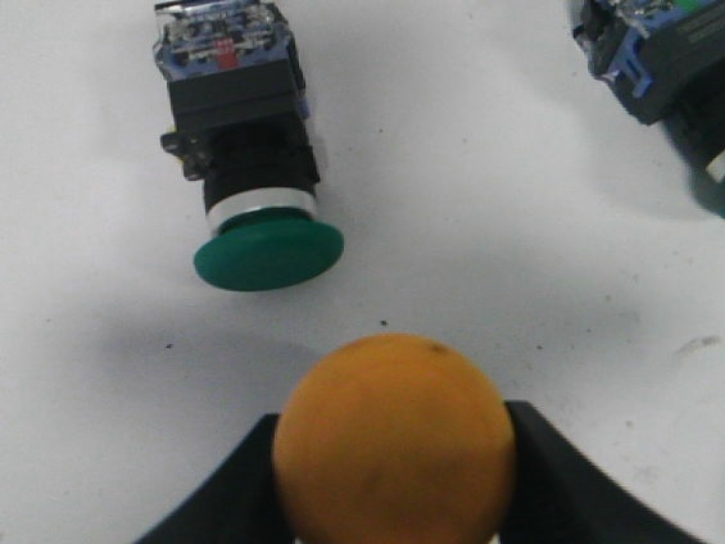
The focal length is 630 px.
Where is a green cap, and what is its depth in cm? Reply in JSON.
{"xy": [263, 253], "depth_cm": 16.0}
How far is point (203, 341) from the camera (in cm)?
17.7
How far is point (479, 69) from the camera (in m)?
0.20
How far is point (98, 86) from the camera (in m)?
0.19
